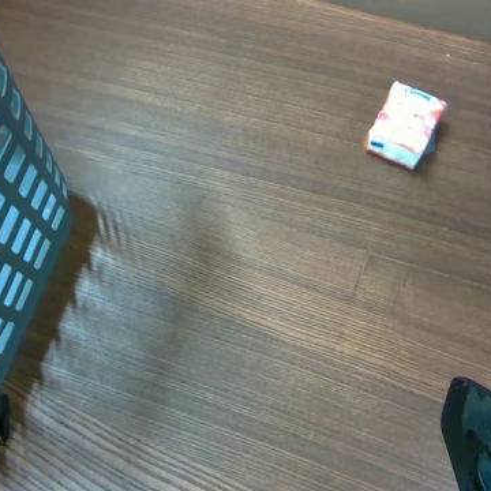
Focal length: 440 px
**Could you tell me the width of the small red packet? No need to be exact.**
5 cm

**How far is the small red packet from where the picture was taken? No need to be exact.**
41 cm

